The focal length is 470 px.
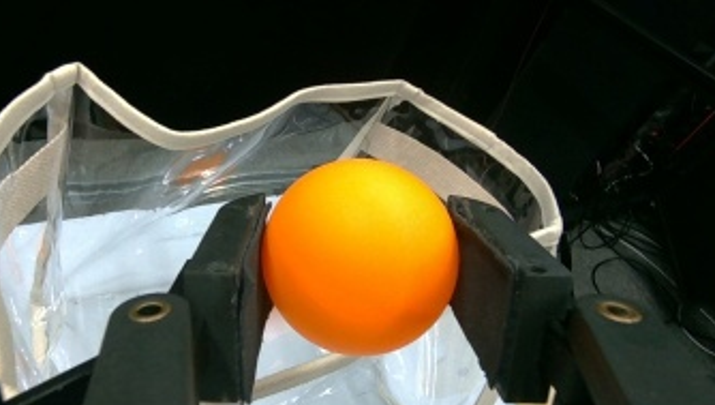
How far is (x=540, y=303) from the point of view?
7.5 centimetres

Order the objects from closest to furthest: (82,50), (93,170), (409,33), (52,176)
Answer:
1. (52,176)
2. (93,170)
3. (82,50)
4. (409,33)

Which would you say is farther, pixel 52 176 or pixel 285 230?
pixel 52 176

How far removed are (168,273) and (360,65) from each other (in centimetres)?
99.7

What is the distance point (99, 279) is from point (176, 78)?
810 millimetres

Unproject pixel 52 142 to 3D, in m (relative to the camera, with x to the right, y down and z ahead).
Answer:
(-0.152, -0.030, 0.218)

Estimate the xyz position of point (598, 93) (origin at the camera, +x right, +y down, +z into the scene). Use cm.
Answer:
(67.6, -30.8, 137.2)

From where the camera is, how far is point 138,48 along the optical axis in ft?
3.158

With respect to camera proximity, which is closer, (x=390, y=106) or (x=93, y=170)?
(x=93, y=170)

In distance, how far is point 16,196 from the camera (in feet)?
0.657

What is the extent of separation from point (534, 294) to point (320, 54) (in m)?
1.188

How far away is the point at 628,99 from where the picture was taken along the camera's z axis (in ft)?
4.604

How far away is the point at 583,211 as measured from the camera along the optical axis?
165.9 centimetres

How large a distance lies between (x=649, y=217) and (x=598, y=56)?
0.868 m

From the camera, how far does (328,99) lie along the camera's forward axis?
0.273 metres

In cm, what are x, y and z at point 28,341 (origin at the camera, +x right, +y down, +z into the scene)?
(-22.9, 9.7, 30.3)

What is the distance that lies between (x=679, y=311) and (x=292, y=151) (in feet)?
5.445

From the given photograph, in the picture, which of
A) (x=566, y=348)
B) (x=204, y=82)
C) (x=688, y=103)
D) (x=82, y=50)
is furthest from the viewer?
(x=688, y=103)

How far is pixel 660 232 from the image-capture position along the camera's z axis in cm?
174.9

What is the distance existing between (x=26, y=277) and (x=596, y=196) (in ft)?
5.588

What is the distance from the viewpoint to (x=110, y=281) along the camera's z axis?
356mm

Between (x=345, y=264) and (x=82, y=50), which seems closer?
(x=345, y=264)

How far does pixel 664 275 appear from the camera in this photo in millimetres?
1639
